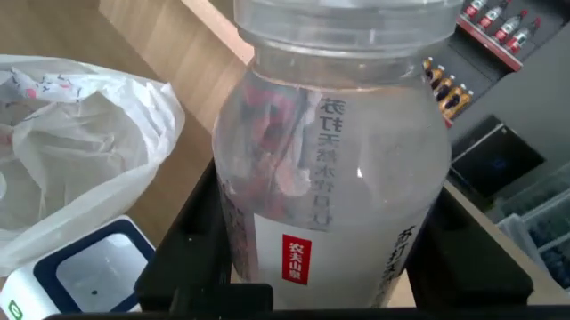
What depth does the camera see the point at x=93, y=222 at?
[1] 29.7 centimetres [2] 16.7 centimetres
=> [1] 29.7 centimetres
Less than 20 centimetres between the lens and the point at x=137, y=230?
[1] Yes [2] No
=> [2] No
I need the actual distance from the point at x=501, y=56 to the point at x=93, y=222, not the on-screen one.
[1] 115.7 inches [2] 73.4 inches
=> [2] 73.4 inches
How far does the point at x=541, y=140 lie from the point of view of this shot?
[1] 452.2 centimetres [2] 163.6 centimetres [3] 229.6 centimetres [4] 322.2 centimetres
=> [4] 322.2 centimetres
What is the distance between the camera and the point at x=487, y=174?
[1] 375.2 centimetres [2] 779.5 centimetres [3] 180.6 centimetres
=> [1] 375.2 centimetres
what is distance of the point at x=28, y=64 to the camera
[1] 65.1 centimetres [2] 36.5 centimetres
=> [2] 36.5 centimetres
